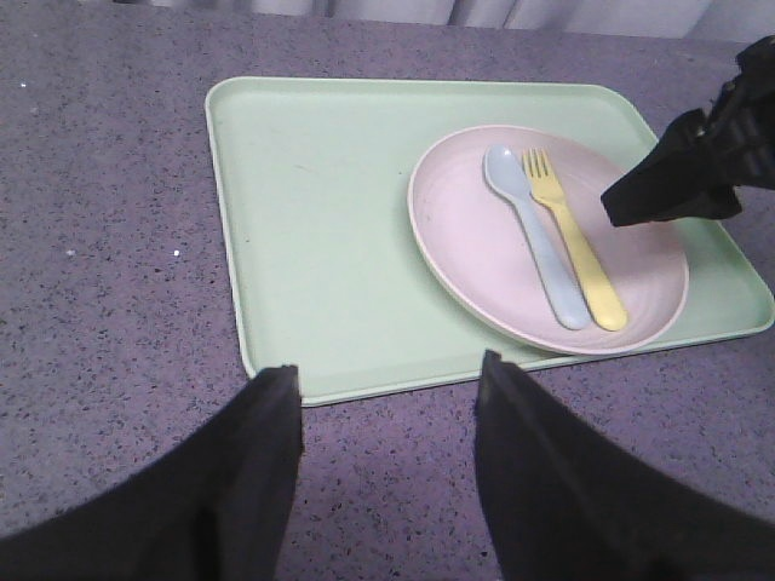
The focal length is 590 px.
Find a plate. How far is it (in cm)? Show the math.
Location: (469, 236)
Endpoints: (413, 174), (682, 308)
Apparent span = √((682 - 413)² + (308 - 174)²) = 301 px
Real span ≈ 19.4 cm
Distance = focal length × real span / apparent span = 590 × 19.4 / 301 = 38.0 cm
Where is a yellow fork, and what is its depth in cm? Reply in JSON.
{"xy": [603, 303], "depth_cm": 38.8}
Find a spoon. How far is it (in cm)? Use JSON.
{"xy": [504, 174], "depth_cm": 44.7}
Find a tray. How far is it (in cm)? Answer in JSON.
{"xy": [337, 295], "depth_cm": 36.3}
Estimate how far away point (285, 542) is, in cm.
27.7
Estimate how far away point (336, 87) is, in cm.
47.6
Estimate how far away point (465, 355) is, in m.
0.36
